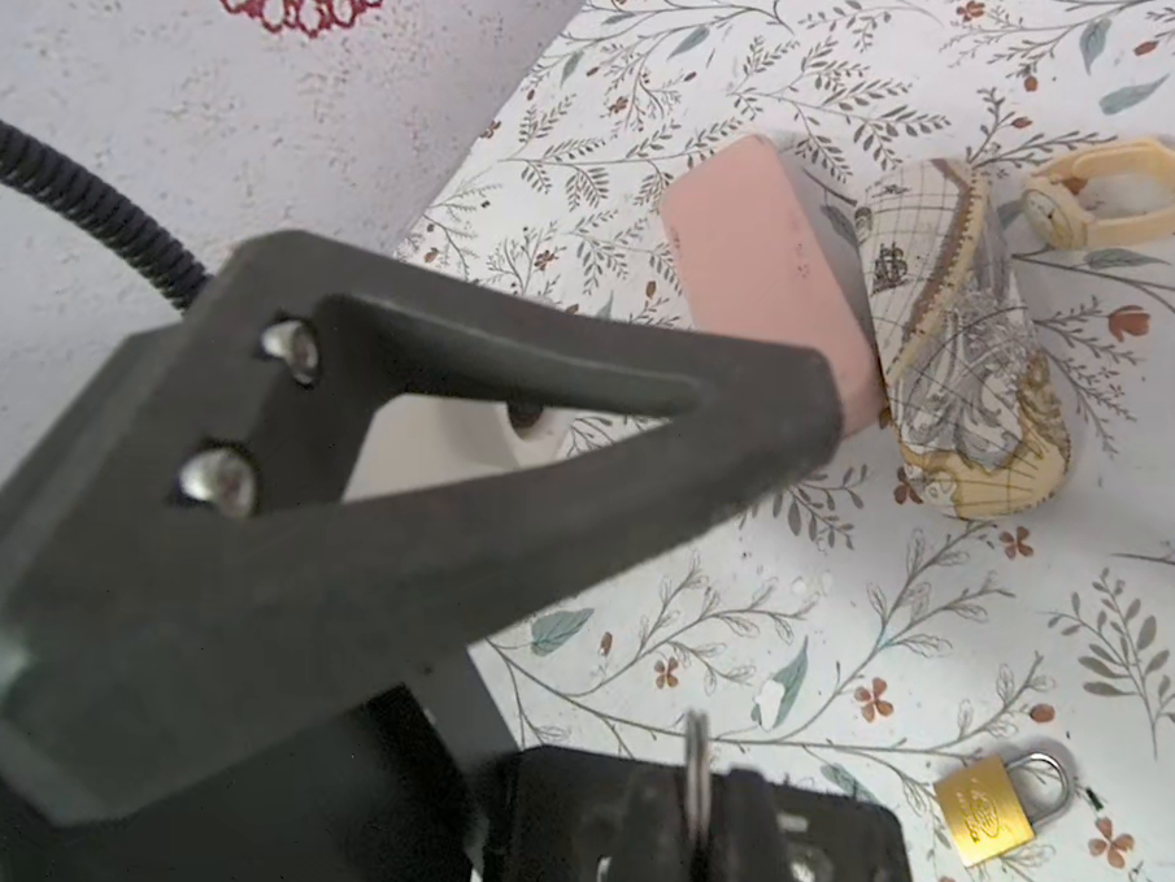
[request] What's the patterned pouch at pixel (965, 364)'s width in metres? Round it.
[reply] Roughly 0.06m.
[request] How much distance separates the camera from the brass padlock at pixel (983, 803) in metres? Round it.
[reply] Roughly 0.28m.
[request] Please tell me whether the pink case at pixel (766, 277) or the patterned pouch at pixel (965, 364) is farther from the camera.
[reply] The pink case.
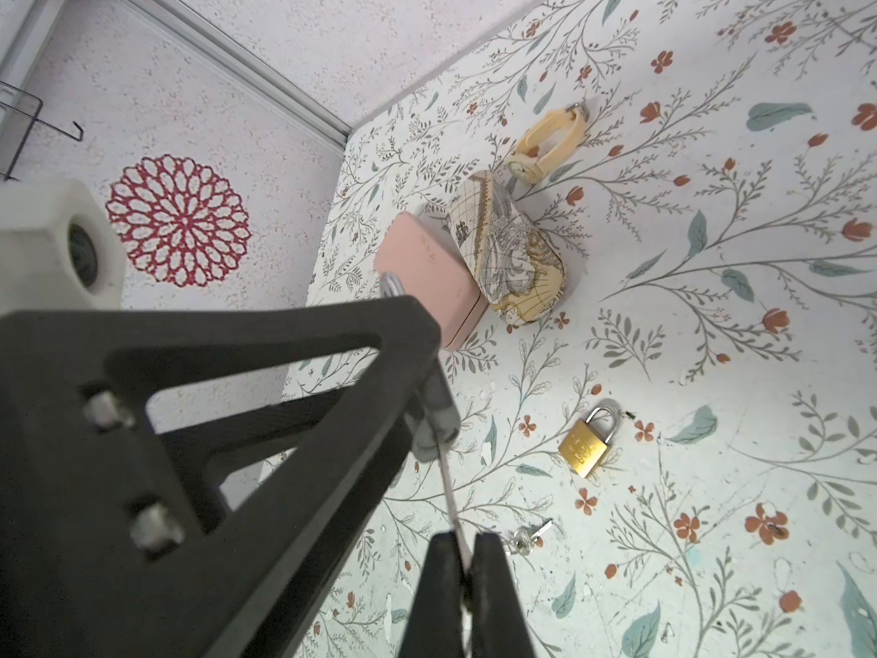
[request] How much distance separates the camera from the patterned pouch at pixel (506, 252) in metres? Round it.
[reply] Roughly 0.32m.
